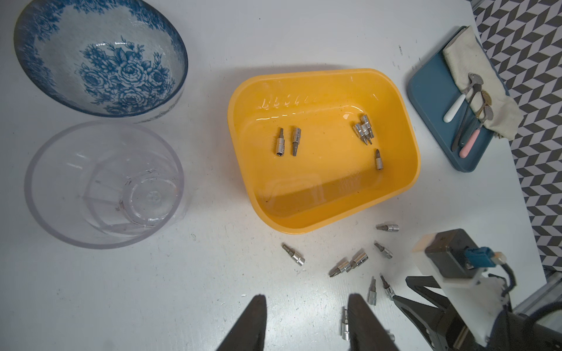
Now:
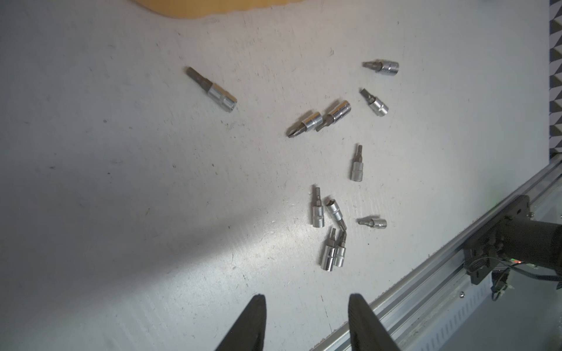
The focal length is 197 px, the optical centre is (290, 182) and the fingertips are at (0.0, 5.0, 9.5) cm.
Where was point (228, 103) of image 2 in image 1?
[301, 261]
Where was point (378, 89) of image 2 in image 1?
[386, 241]
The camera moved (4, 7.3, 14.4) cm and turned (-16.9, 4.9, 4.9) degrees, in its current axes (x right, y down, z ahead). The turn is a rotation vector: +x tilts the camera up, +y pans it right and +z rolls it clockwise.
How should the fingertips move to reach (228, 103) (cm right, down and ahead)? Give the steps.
Match in image 1: (301, 261)
Lens distortion: small, but non-square pixels can throw off triangulation
Depth by eye ≈ 14.6 cm
Right of the camera ≈ -4.6 cm
Down from the camera ≈ -5.5 cm
Offset = (right, down, depth) − fingertips = (-4.6, -5.5, 14.6) − (0.0, 5.0, 9.5) = (-4.6, -10.5, 5.1) cm
Between the fingers? no
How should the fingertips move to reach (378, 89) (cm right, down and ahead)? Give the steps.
Match in image 1: (386, 241)
Lens distortion: small, but non-square pixels can throw off triangulation
Depth by eye ≈ 22.0 cm
Right of the camera ≈ 9.9 cm
Down from the camera ≈ -9.7 cm
Offset = (right, down, depth) − fingertips = (9.9, -9.7, 22.0) − (0.0, 5.0, 9.5) = (9.9, -14.7, 12.5) cm
Between the fingers? no
